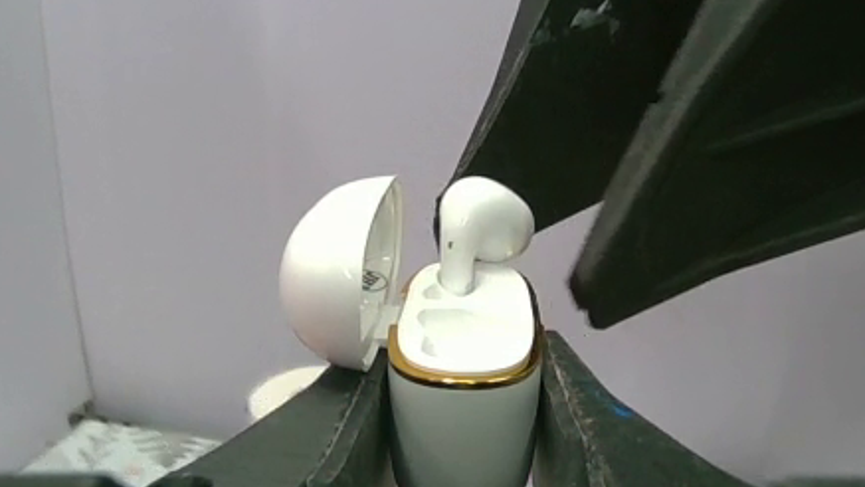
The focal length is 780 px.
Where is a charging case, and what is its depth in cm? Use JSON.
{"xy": [464, 351], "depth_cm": 11.2}
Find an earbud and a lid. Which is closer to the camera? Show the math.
Earbud: pixel (485, 220), depth ≈ 13.5 cm
Lid: pixel (341, 256), depth ≈ 10.8 cm
Compare the depths: 10.8 < 13.5
Closer to the camera: lid
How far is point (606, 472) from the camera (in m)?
0.079
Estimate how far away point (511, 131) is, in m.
0.183
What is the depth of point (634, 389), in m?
0.765
